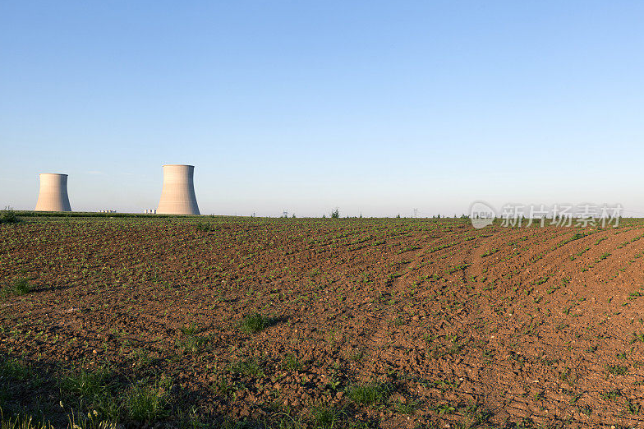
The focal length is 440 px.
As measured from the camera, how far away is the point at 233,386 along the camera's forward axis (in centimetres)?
495

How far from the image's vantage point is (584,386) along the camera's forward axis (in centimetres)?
500

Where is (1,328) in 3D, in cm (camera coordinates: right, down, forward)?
(-490, 174, 680)

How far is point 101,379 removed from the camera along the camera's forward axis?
5.03 metres

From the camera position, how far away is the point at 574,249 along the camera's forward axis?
35.2 ft

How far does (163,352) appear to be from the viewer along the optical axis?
230 inches

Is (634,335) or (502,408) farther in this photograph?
(634,335)

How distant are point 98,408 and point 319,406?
2.22 meters

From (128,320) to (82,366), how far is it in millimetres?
1829

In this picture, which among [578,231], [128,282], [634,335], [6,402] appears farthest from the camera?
[578,231]

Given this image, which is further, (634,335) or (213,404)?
(634,335)

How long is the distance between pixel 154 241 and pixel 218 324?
8.72 m

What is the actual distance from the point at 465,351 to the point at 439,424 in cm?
185

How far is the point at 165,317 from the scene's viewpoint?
7.26m

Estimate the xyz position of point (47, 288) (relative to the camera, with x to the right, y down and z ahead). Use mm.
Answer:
(-5840, 1566, 9450)

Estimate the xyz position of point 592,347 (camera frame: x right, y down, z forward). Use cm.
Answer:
(368, 180, 599)

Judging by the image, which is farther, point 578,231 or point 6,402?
point 578,231

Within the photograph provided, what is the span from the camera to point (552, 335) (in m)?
6.44

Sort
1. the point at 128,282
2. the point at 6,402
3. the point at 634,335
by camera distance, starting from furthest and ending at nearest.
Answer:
1. the point at 128,282
2. the point at 634,335
3. the point at 6,402

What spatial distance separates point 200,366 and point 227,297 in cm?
291

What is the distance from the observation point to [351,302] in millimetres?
7910

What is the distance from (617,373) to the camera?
526cm

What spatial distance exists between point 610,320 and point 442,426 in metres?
4.25
